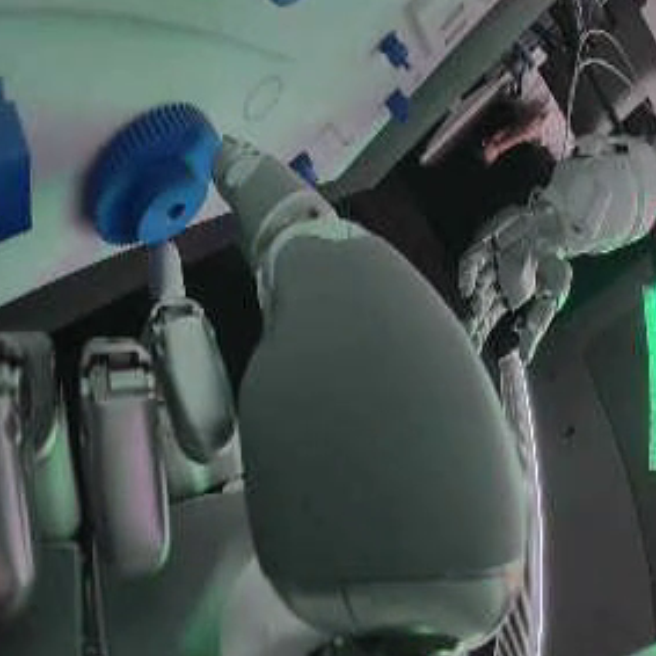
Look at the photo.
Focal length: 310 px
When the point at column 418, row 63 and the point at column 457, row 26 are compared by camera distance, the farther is the point at column 418, row 63.
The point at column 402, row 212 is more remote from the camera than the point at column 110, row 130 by 80 inches.
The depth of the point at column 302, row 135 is 8 inches.
